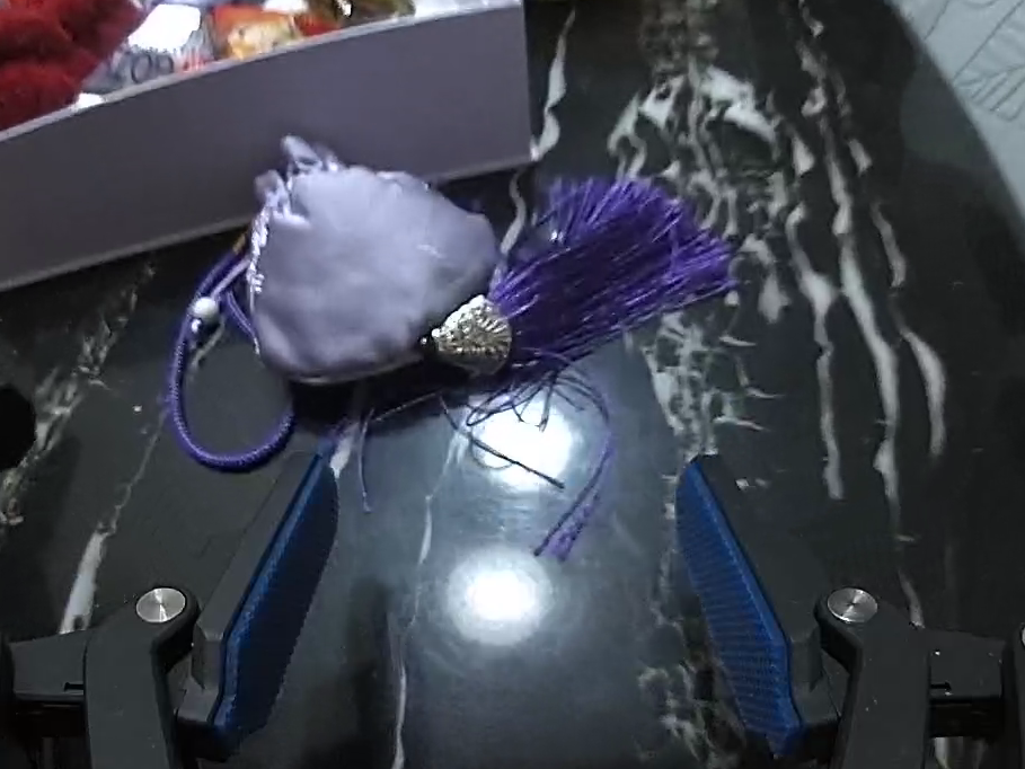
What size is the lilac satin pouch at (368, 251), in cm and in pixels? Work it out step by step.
Physical size ≈ 5.4 cm
Endpoints: (327, 382), (394, 173)
Size in the image = √((394 − 327)² + (382 − 173)²) = 219 px
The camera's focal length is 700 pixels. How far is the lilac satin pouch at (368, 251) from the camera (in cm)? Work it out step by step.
Depth = focal length × physical size / size in the image = 700 × 5.4 / 219 = 17.3 cm
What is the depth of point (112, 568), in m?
0.14
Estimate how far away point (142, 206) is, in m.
0.20
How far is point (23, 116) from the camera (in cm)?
19.7
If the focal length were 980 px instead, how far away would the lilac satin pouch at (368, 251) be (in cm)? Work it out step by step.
Depth = focal length × physical size / size in the image = 980 × 5.4 / 219 = 24.2 cm
